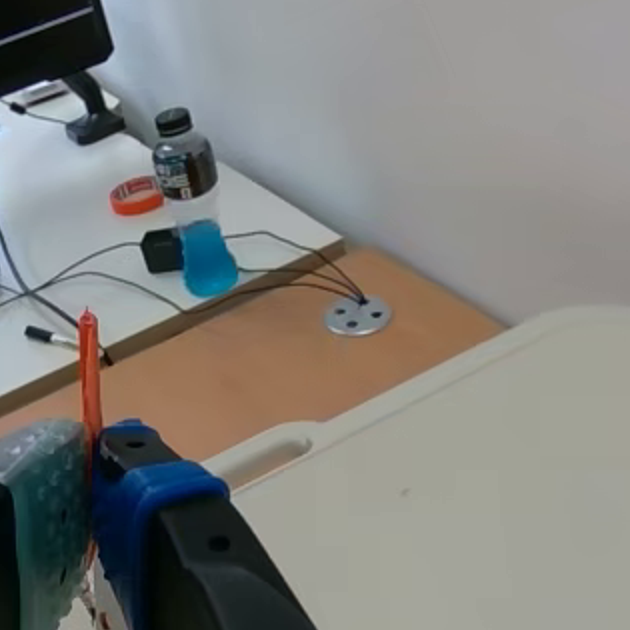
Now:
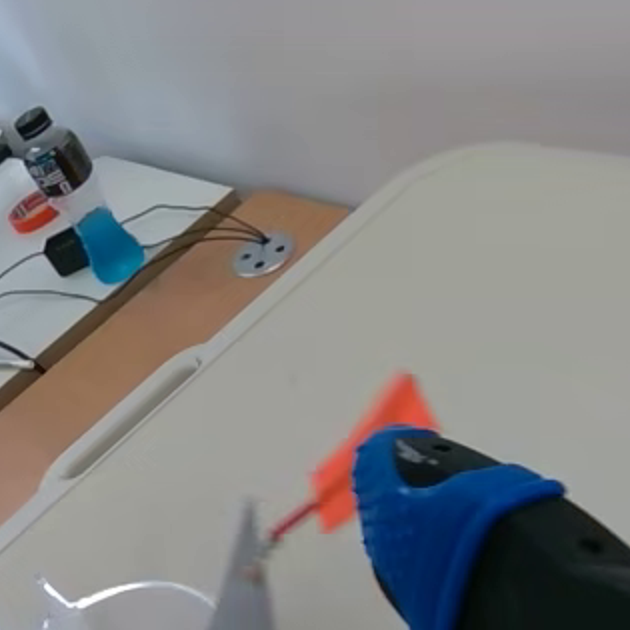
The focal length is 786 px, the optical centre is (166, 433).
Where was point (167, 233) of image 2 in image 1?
[265, 262]
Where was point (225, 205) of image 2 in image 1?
[329, 251]
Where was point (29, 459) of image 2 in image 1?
hidden
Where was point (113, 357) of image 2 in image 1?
[183, 371]
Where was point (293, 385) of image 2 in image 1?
[400, 498]
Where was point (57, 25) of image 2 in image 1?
[214, 23]
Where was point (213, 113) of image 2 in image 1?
[346, 159]
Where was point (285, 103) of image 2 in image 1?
[424, 176]
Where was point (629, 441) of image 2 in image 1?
out of view
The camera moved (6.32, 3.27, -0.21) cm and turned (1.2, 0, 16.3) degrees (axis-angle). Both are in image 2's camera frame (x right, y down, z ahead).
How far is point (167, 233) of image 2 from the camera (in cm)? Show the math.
Match in image 1: (265, 262)
Lens distortion: small
Without the rotation = (265, 262) rotated by (-1.2, 0, -16.3) degrees = (215, 258)
Parallax in x = 215 - 167 = 48 px
Pixels from centre = 215 - 166 = 49 px
Depth = (focal length * move right - pixels from centre * move ahead) / parallax = (786 * 6.32 - 49 * (-0.21)) / 48 = (4967.52 - (-10.29)) / 48 = 4977.81 / 48 = 103.7 cm
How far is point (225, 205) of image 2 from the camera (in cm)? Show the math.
Match in image 1: (329, 251)
Lens distortion: small
Without the rotation = (329, 251) rotated by (-1.2, 0, -16.3) degrees = (273, 230)
Parallax in x = 273 - 225 = 48 px
Pixels from centre = 273 - 166 = 107 px
Depth = (focal length * move right - pixels from centre * move ahead) / parallax = (786 * 6.32 - 107 * (-0.21)) / 48 = (4967.52 - (-22.47)) / 48 = 4989.99 / 48 = 104.0 cm
